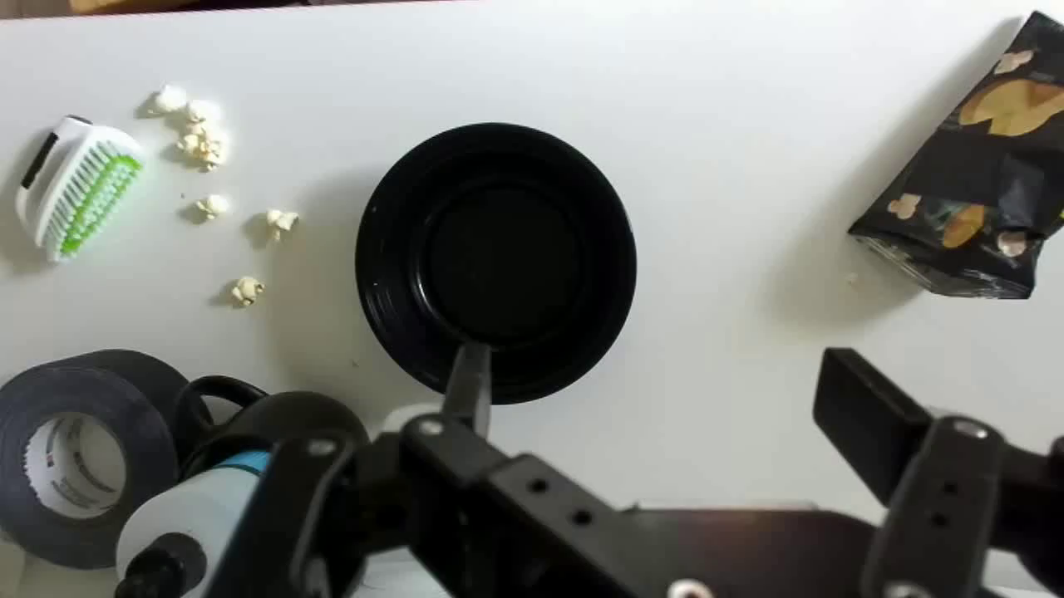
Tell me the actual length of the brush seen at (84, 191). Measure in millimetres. Roughly 104 mm at its longest.
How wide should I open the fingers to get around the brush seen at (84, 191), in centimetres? It's about 6.9 cm across.
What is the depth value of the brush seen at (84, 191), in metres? Maybe 0.425 m.
